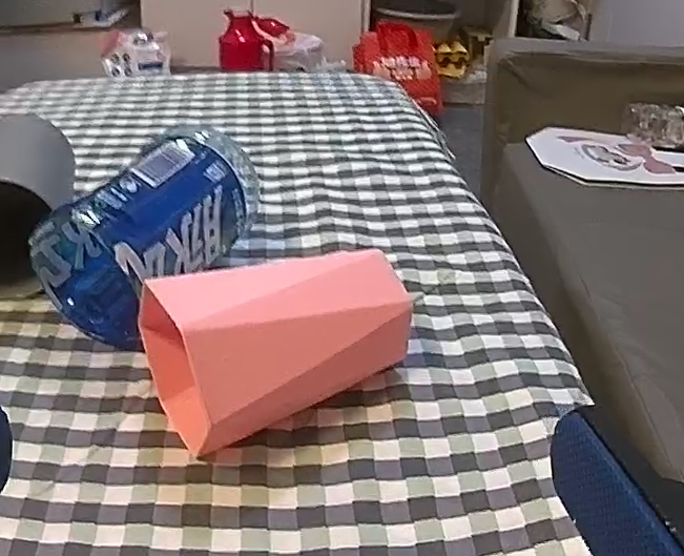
What distance is the spot at pixel 428,323 from the camera at (cm)? No need to be exact. Answer in a sentence.
Answer: It's roughly 31 cm from the lens.
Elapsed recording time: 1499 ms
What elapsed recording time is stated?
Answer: The stated elapsed recording time is 1499 ms.
Estimate the real-world distance between the smooth grey cylindrical cup at 3,210 and the faceted pink cup at 276,347. Report lengths in cm. No need to be exact. Tell me briefly.
Answer: Around 22 cm, point to point.
Can you tell how much farther the camera is from the smooth grey cylindrical cup at 3,210 than from the faceted pink cup at 276,347 (cm)? No need to be exact. Tell me briefly.
Answer: by 11 cm
distance the spot at pixel 291,143 and the spot at pixel 85,251
Report lengths in cm. No need to be exact. Tell me briefly.
Answer: Best guess: 25 cm.
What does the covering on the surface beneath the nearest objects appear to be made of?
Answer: Woven fabric
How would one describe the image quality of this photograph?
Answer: Somewhat soft and grainy
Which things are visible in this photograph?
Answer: A pink faceted container, a blue plastic bottle and a grey cylindrical object lie on a checked tablecloth, with a red jug and bags behind it and a brown sofa-like piece of furniture to the right.
